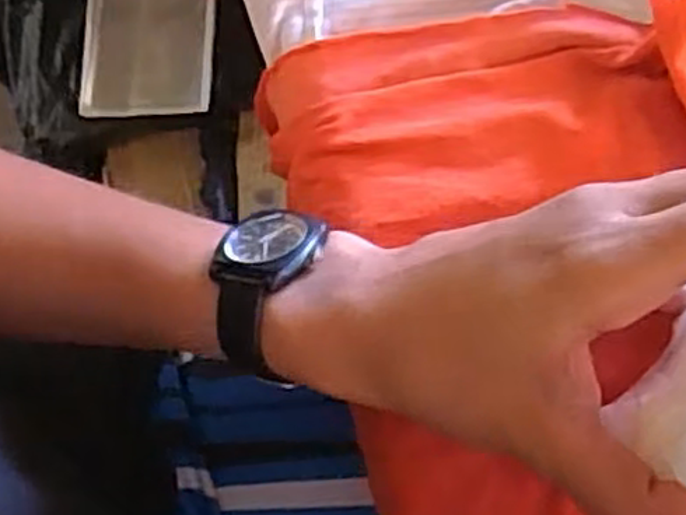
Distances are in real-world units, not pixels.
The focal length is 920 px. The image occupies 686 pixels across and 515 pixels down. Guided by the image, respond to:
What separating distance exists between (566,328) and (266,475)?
0.859 feet

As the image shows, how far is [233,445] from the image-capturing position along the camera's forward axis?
0.463 metres

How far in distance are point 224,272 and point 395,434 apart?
0.079 metres

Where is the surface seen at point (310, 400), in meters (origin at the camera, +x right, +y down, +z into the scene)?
(-0.016, 0.073, 0.471)

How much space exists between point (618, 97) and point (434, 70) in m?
0.066

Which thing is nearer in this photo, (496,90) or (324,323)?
(324,323)

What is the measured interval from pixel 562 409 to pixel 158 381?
0.296 metres

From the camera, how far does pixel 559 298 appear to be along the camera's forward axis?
225 mm

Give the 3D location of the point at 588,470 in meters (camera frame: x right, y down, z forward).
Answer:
(0.061, 0.053, 0.224)

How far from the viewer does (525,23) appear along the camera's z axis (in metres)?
0.327

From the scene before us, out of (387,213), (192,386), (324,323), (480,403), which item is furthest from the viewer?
(192,386)

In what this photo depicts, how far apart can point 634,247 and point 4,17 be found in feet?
2.462

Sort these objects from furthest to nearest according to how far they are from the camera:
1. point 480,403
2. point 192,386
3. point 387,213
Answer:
point 192,386 > point 387,213 > point 480,403

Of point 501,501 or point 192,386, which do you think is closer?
point 501,501

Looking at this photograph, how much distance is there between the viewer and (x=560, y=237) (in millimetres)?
230

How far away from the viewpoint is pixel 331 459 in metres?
0.454

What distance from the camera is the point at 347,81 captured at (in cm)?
33.4

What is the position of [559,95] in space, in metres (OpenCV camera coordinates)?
(0.078, -0.058, 0.325)

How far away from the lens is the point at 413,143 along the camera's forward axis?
1.064 ft

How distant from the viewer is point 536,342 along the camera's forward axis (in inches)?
9.03

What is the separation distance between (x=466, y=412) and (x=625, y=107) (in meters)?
0.137

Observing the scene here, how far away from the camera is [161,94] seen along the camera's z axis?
0.776 m

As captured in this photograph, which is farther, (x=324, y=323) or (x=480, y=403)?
(x=324, y=323)
